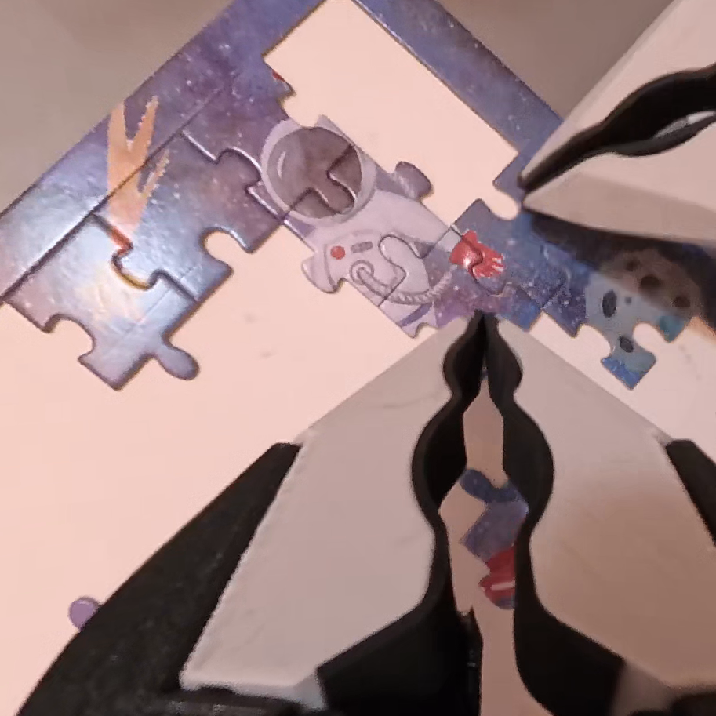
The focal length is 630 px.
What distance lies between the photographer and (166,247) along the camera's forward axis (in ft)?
0.536

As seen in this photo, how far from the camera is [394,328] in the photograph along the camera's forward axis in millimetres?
158

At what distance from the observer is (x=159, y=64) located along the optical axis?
169 millimetres

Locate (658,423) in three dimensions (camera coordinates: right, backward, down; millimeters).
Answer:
(79, -150, 17)

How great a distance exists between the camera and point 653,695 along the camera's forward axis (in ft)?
0.187

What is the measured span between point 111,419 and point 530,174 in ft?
0.366

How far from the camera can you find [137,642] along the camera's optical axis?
0.072 meters

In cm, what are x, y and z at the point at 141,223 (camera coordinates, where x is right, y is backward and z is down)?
(-4.7, -16.4, -3.1)

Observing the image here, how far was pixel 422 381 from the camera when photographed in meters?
0.108

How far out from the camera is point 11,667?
0.154 metres

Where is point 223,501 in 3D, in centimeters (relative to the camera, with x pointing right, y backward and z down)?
(-1.6, -9.0, 1.9)

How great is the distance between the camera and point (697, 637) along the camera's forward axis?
0.197 ft

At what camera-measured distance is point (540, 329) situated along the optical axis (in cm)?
15.5
